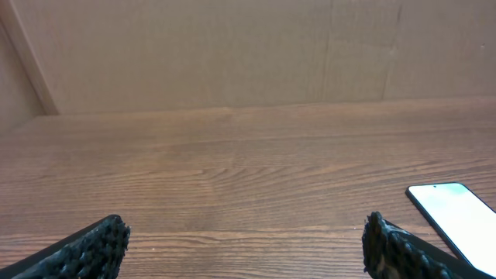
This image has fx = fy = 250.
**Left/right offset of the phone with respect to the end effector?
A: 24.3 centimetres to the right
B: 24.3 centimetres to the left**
A

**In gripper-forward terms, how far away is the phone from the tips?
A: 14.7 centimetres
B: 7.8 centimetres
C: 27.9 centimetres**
A

